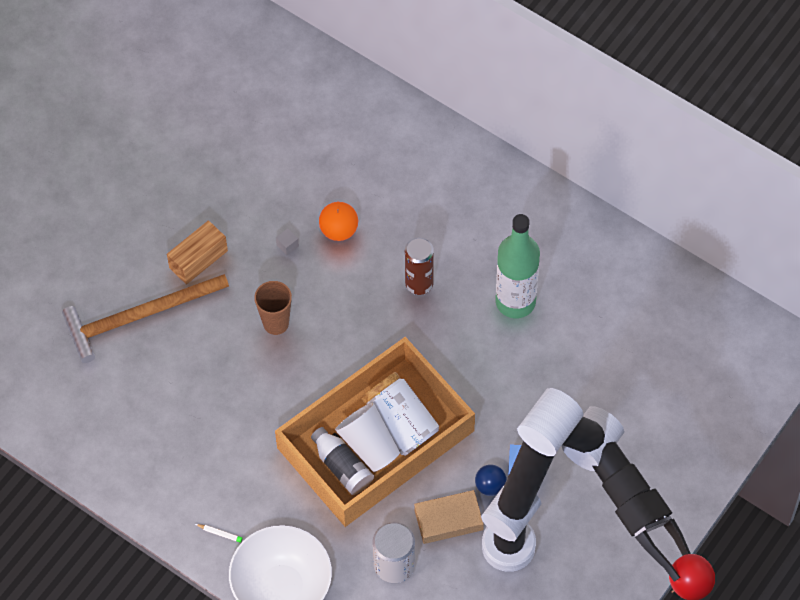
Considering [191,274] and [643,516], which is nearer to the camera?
[643,516]

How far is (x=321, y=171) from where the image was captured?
490.9cm

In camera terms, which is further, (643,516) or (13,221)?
(13,221)

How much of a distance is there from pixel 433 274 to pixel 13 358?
0.794 m

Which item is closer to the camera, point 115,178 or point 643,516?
point 643,516

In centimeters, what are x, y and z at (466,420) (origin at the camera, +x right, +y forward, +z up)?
(11.9, 458.1, -21.6)

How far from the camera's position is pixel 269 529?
4.504 m

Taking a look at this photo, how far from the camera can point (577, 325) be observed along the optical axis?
4749 millimetres

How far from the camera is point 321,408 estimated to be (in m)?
4.620

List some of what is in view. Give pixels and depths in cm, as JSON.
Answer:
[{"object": "ball", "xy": [490, 479], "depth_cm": 454.7}]

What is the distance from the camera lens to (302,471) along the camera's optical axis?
4583 millimetres

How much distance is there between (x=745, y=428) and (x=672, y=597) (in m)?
0.868

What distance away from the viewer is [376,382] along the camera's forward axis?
15.405ft

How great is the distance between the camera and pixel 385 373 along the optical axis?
15.431 feet

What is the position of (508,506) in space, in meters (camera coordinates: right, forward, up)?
(0.183, 4.308, -0.348)

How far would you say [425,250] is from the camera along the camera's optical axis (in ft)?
15.333

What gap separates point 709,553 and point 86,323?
151.6 centimetres

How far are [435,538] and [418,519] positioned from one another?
0.149 feet
